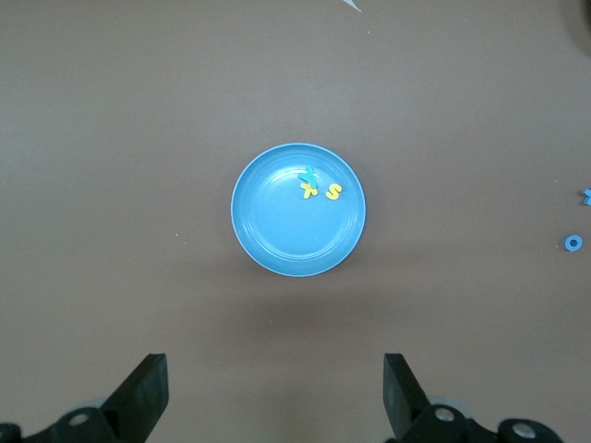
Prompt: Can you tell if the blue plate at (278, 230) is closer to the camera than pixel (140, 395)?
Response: no

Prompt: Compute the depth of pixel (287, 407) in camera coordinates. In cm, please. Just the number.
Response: 61

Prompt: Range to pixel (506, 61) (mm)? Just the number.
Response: 521

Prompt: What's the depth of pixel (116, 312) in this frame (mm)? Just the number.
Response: 599

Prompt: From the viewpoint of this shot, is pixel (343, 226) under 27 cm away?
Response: no

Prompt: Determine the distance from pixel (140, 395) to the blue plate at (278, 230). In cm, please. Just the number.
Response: 44

